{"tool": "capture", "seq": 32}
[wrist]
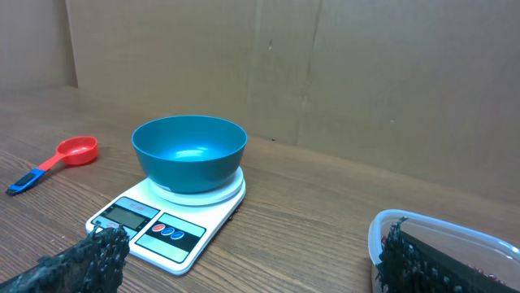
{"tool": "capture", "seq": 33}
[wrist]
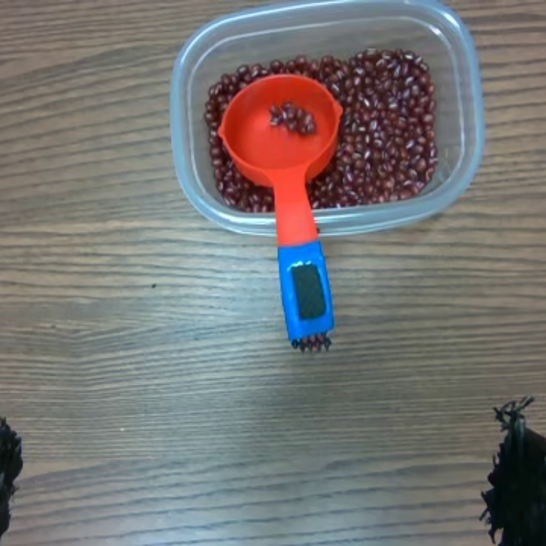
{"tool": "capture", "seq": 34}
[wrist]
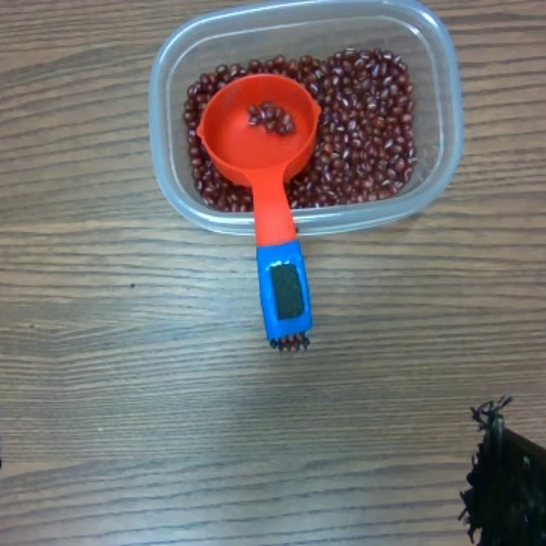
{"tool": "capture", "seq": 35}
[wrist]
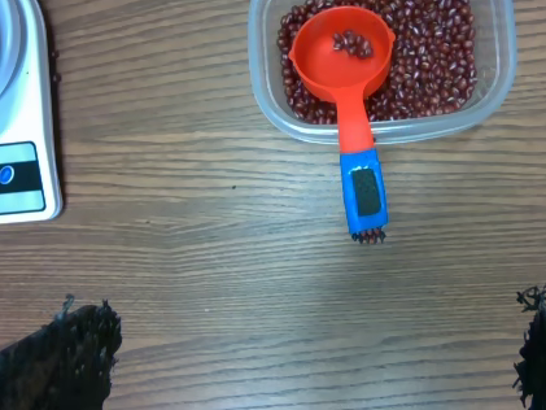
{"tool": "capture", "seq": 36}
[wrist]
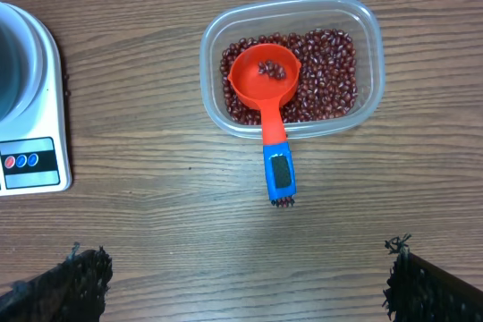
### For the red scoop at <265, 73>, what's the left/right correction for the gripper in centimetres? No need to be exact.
1 centimeter right

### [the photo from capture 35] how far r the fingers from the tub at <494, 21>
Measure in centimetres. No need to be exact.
About 23 centimeters

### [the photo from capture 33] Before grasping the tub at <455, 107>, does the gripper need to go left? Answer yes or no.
No

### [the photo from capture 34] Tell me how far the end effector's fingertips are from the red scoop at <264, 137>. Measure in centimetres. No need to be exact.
About 23 centimeters

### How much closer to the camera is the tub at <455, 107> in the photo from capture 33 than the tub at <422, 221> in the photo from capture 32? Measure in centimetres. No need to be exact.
5 centimeters

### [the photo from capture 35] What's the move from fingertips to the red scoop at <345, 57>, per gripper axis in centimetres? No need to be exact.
1 centimeter right, 2 centimeters up, 23 centimeters forward

